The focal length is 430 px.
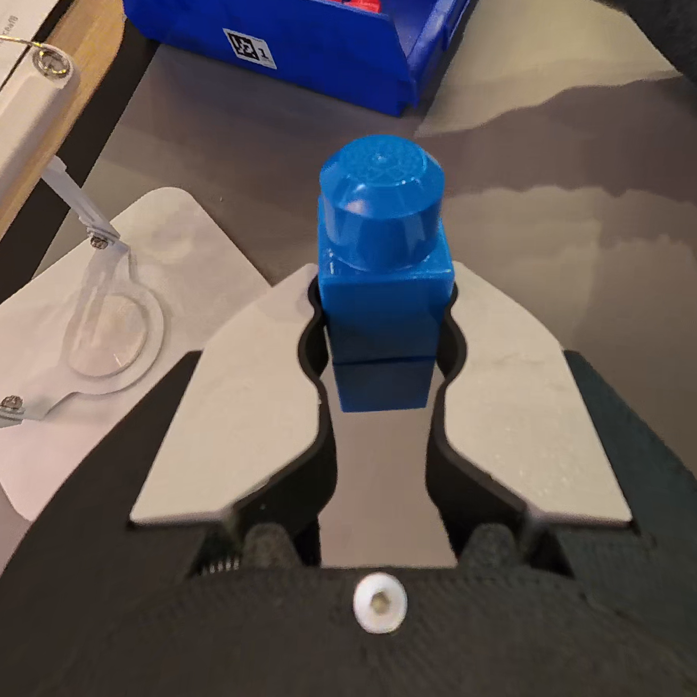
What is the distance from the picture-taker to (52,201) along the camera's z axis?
1.235ft

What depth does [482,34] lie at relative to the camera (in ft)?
1.129

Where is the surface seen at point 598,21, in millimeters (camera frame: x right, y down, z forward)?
(222, -288, 330)

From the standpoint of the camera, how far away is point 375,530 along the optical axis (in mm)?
290

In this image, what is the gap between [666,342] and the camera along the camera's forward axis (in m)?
0.280

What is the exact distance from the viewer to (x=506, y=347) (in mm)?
91

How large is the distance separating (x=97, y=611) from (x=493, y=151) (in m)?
0.360

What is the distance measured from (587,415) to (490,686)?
47mm

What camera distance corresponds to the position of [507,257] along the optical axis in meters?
0.307

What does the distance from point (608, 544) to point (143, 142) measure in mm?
434

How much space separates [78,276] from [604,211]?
0.411 m

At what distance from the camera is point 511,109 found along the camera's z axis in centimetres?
32.7

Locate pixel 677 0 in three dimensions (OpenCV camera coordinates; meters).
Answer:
(0.208, -0.219, 0.230)

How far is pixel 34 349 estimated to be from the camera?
0.344 meters

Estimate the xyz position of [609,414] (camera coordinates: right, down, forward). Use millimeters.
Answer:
(48, 11, 75)

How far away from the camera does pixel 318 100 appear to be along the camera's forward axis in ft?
1.170

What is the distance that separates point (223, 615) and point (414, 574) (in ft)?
0.072
